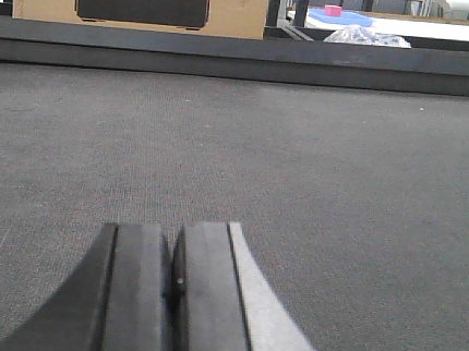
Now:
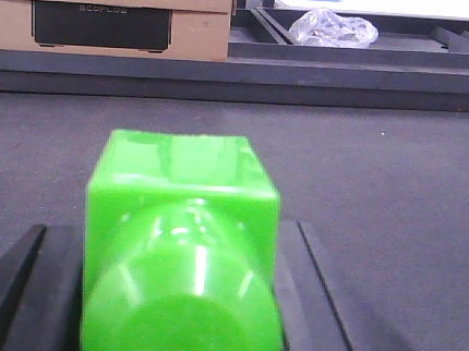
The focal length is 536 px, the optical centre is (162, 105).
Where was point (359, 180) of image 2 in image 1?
[399, 138]
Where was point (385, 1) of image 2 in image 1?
[417, 28]
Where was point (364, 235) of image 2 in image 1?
[408, 175]
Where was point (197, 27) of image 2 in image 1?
[234, 6]
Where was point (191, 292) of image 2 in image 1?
out of view
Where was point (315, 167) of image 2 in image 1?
[354, 127]
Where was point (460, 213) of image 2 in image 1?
out of view
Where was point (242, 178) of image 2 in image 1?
moved
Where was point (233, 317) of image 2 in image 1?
out of view
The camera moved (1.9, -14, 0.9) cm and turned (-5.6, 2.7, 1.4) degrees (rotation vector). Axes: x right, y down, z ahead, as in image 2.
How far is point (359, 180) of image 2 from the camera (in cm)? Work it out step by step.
Same point in image 1: (399, 138)
Lens distortion: small
Without the rotation = (399, 138) rotated by (5.6, -2.7, -1.4) degrees = (369, 80)
Parallax in y = 80 − 180 = -100 px
Pixels from centre = 80 − 105 = -25 px
Depth = (focal length × move down − pixels from centre × move ahead) ÷ parallax = (536 × (-14) − (-25) × 0.9) ÷ (-100) = (-7504 − (-22.5)) ÷ (-100) = -7481.5 ÷ (-100) = 74.8 cm
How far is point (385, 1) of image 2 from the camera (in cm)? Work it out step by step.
Same point in image 1: (417, 28)
Lens distortion: small
Without the rotation = (417, 28) rotated by (5.6, -2.7, -1.4) degrees = (389, -30)
Parallax in y = -30 − 1 = -31 px
Pixels from centre = -30 − 105 = -135 px
Depth = (focal length × move down − pixels from centre × move ahead) ÷ parallax = (536 × (-14) − (-135) × 0.9) ÷ (-31) = (-7504 − (-121.5)) ÷ (-31) = -7382.5 ÷ (-31) = 238.1 cm
